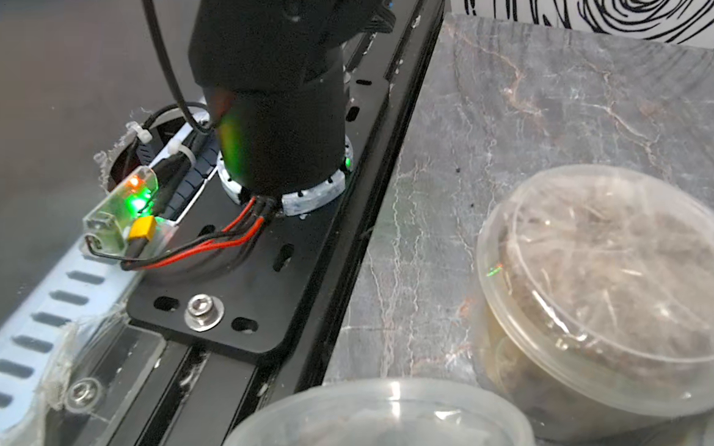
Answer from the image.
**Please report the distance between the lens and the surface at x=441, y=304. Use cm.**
18.3 cm

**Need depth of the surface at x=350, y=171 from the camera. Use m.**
0.224 m

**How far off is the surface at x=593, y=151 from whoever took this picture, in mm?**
257 mm

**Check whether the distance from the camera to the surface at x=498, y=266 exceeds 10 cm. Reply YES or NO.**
YES

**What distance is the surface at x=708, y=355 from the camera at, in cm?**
9.5 cm

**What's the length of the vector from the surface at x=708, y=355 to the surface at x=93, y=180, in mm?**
273 mm

